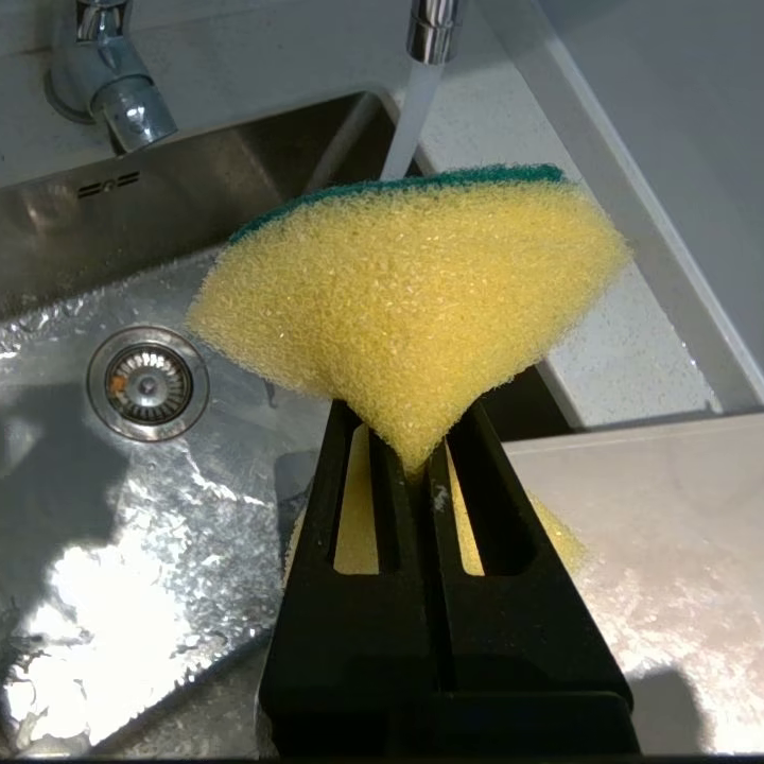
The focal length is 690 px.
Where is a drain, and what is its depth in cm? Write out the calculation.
Location: (148, 372)
Endpoints: (88, 384), (207, 384)
Size in the image = 207 - 88 = 119 px
Actual size ≈ 10.7 cm
Distance = focal length · actual size / size in the image = 690 · 10.7 / 119 = 62.0 cm
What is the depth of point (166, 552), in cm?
60.6
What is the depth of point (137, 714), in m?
0.562
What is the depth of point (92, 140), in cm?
47.6
